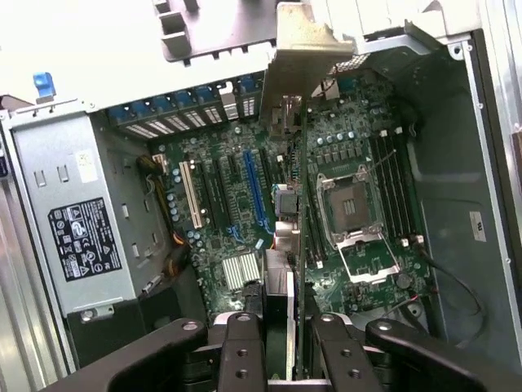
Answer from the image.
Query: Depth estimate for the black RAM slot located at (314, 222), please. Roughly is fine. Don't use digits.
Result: Seventeen inches
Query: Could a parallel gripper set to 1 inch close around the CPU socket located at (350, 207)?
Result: No
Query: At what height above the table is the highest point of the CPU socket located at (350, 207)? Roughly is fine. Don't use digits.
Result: One inch
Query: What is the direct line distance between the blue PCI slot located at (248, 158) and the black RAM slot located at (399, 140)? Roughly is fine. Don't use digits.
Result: Eight inches
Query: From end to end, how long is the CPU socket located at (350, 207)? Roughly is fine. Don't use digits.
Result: Five inches
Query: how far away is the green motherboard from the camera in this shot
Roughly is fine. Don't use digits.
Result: Sixteen inches
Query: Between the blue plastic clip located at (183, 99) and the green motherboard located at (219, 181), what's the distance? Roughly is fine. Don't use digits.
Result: Five inches
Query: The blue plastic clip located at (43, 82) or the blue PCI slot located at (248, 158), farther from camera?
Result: The blue PCI slot
